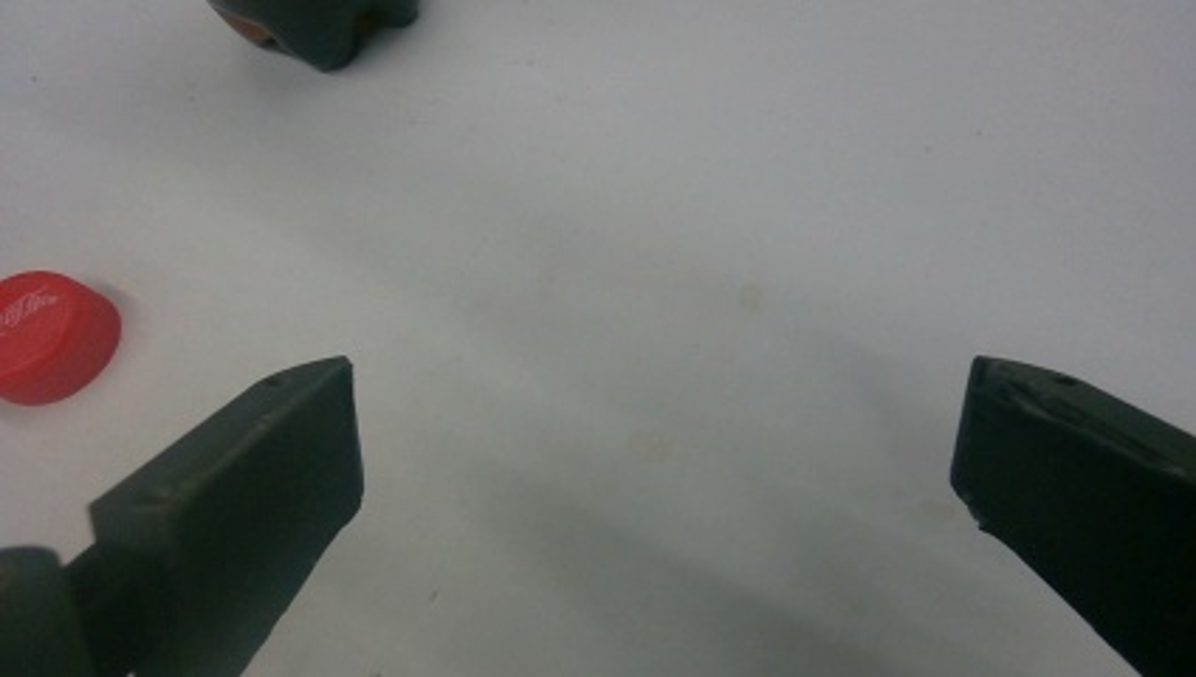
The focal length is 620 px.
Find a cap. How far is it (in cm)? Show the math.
Pixel: (49, 337)
Edge pixels: (60, 275), (60, 399)
Span in the image = 399 - 275 = 124 px
Real span ≈ 2.9 cm
Depth = focal length · real span / span in the image = 620 · 2.9 / 124 = 14.5 cm
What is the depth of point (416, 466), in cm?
12.6
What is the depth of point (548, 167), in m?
0.159
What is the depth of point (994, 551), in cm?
11.1
